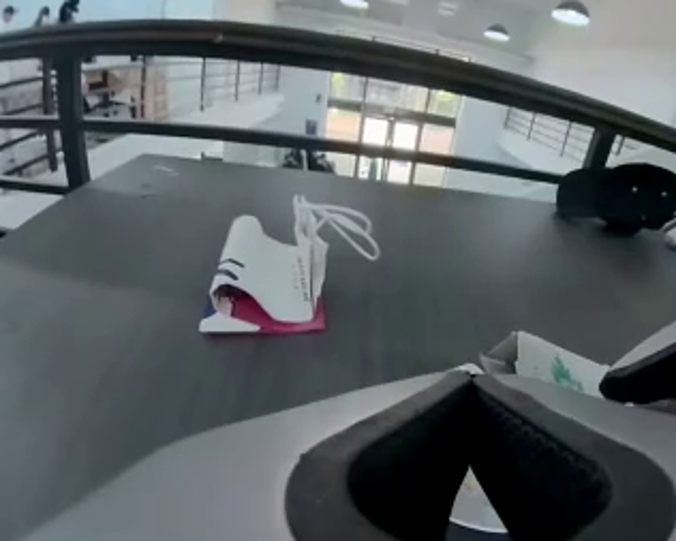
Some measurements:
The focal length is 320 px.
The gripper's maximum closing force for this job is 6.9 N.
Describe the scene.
A dark tabletop holds a folded white item with pale cord loops and a pink base, with a black cap-like object off to the right. A gripper with black fingers is at the bottom of the view. Behind the table are dark railings and a bright, open interior with glass doors and hanging lamps.
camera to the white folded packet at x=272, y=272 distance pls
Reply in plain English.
The estimated depth of the white folded packet at x=272, y=272 from the camera is 0.298 m.
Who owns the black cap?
Can't tell from the photo.
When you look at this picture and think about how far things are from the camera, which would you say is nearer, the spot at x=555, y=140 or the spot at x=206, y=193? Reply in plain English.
Of the spot at x=555, y=140 and the spot at x=206, y=193, nearest the camera position is the spot at x=206, y=193.
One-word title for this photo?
Tabletop
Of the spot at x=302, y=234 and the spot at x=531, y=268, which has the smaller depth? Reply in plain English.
Comparing the spot at x=302, y=234 with the spot at x=531, y=268, the nearer to the camera is the spot at x=302, y=234.
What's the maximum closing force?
The maximum closing force is 6.9 N.
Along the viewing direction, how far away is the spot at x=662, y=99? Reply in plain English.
The image puts the spot at x=662, y=99 at a depth of 2.272 m.
